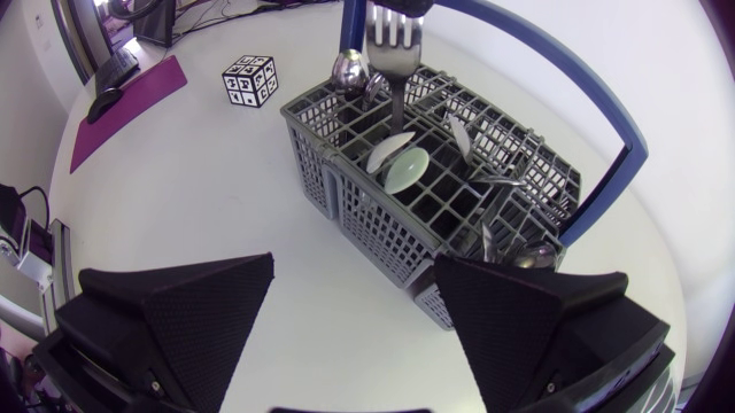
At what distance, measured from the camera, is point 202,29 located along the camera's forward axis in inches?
24.27

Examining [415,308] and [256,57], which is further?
[256,57]

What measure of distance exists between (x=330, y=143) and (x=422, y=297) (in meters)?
0.143

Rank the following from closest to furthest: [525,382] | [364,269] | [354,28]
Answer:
[525,382] → [354,28] → [364,269]

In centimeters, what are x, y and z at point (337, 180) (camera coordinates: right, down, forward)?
(-1.4, -0.9, 18.8)

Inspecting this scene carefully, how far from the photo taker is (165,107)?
382 millimetres

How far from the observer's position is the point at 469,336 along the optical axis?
71mm

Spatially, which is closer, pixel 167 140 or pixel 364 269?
pixel 364 269

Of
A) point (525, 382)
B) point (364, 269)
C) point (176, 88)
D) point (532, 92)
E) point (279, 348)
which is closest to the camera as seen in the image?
point (525, 382)

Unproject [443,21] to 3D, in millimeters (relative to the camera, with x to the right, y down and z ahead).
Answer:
(210, -417, 507)

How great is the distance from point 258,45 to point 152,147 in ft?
1.101

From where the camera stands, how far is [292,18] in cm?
59.9

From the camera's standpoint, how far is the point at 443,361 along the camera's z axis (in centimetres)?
19.3

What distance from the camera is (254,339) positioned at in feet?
0.654

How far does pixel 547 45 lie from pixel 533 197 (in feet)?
0.335

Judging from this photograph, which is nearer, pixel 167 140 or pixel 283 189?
pixel 283 189

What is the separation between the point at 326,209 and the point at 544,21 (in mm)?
533

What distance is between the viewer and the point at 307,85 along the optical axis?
1.318 ft

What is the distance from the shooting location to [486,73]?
46.3 cm

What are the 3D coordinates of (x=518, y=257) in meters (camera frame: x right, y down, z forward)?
(0.085, 0.034, 0.116)

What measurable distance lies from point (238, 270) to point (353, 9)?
17.6cm

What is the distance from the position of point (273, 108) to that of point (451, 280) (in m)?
0.362

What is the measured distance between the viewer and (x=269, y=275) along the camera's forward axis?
0.318 feet
